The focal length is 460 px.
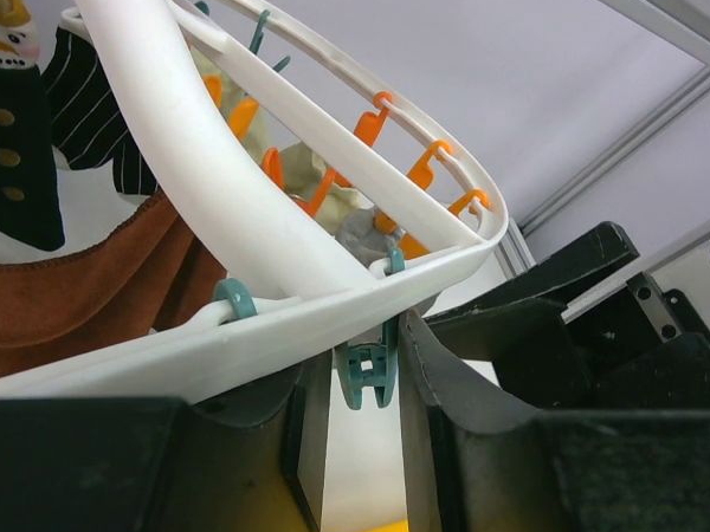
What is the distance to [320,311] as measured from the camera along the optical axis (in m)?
0.102

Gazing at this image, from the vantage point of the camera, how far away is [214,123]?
11.9 cm

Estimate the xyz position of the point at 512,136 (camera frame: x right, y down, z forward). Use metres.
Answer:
(0.285, -0.233, 0.824)

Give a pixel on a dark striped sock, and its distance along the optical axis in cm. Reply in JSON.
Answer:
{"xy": [84, 111], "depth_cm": 26.3}

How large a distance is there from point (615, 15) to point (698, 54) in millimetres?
468

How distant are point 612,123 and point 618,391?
83.2 centimetres

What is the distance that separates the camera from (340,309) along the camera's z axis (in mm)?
106

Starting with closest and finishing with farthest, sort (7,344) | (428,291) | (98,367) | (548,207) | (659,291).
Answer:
(98,367) < (428,291) < (659,291) < (7,344) < (548,207)

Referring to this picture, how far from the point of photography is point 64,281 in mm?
270

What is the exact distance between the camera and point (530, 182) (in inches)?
38.12

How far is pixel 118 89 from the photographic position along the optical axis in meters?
0.119

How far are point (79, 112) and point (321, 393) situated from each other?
0.800 feet

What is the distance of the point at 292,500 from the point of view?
7.1 cm

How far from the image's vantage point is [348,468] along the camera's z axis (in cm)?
52.7

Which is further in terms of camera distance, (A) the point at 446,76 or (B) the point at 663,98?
(B) the point at 663,98

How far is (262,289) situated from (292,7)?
527 millimetres

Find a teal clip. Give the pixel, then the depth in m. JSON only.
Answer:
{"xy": [368, 371], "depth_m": 0.146}

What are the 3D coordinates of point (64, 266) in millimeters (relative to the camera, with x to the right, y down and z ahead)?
(-172, 0, 272)
